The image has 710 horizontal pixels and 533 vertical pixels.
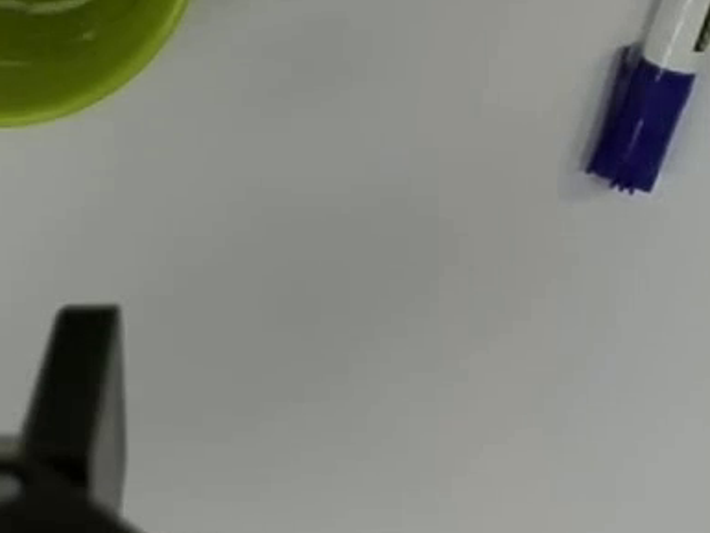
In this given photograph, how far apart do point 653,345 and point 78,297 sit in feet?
0.58

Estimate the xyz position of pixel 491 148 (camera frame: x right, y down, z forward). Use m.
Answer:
(0.038, -0.034, 0.392)

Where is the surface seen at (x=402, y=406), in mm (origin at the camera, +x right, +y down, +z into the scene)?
(14, 44, 434)

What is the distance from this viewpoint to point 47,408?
0.433 ft

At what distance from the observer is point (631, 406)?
0.44 m

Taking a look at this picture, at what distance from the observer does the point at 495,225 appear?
0.40m

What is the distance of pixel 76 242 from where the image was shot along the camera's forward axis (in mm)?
393

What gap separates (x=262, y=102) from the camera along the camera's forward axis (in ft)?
1.24

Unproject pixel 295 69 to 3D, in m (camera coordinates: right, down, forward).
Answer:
(-0.017, -0.055, 0.373)

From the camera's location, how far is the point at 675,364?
435 millimetres

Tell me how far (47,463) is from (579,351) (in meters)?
0.32

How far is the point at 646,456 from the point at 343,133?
15.5cm

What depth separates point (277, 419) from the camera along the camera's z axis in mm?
432

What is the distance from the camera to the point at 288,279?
0.41 metres

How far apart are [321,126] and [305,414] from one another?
0.10 m

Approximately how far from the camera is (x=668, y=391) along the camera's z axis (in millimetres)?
440
